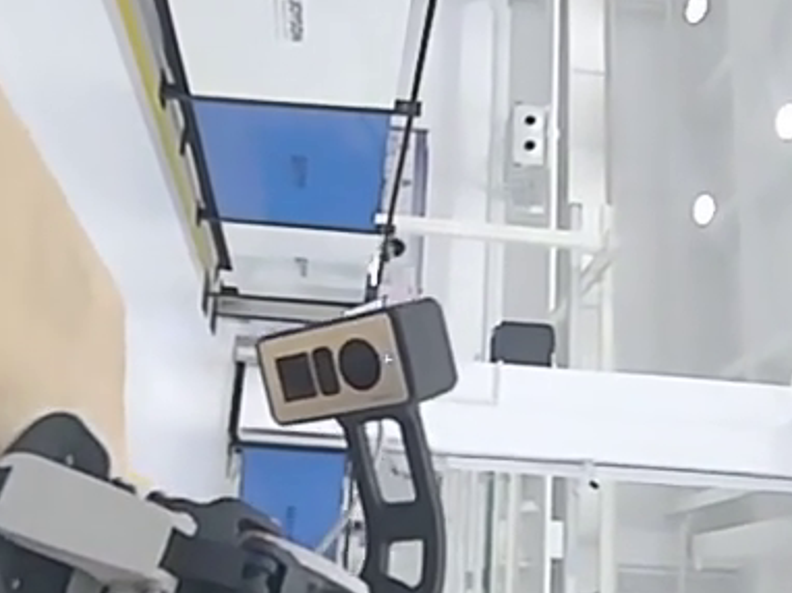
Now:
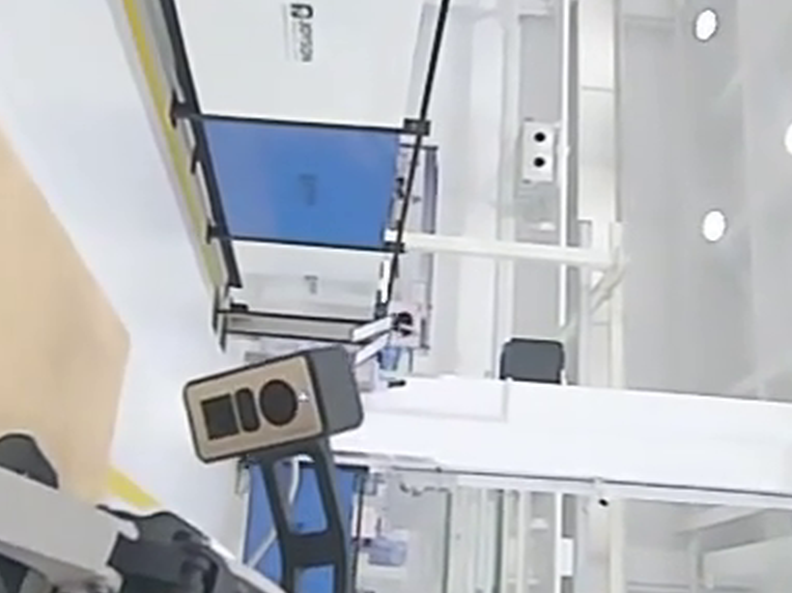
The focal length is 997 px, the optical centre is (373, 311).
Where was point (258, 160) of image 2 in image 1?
[248, 142]
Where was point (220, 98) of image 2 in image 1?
[210, 79]
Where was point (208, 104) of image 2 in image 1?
[197, 85]
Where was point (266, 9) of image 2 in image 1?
out of view
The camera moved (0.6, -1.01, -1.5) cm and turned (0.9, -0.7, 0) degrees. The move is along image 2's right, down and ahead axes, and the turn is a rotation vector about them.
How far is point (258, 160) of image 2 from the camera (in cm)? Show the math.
In image 1: (248, 142)
Lens distortion: small
With the camera's turn undone = (248, 142) rotated by (-0.9, 0.7, 0) degrees = (261, 158)
Shift in x = 261 - 258 = 3 px, too small to triangulate
Depth: about 465.1 cm
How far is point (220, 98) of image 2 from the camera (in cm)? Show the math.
In image 1: (210, 79)
Lens distortion: small
With the camera's turn undone = (210, 79) rotated by (-0.9, 0.7, 0) degrees = (223, 96)
Shift in x = 223 - 220 = 3 px, too small to triangulate
Depth: about 423.1 cm
